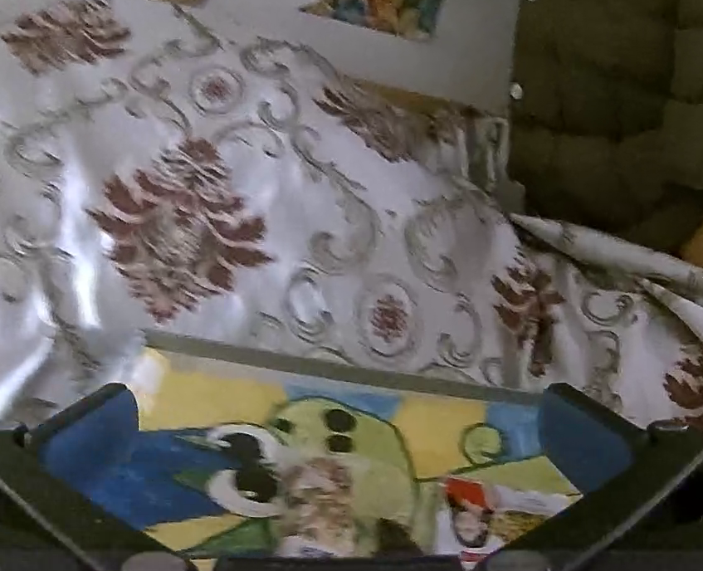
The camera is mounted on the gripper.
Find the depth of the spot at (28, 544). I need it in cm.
~6.0 cm
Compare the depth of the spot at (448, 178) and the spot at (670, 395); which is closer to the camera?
the spot at (670, 395)
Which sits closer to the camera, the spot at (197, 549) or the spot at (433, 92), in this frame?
the spot at (197, 549)
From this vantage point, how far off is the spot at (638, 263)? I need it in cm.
~60.8 cm
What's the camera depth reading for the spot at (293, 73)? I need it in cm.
~69.5 cm
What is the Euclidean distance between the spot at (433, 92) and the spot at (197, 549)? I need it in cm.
~92.0 cm
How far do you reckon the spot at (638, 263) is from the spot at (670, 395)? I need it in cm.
~19.0 cm
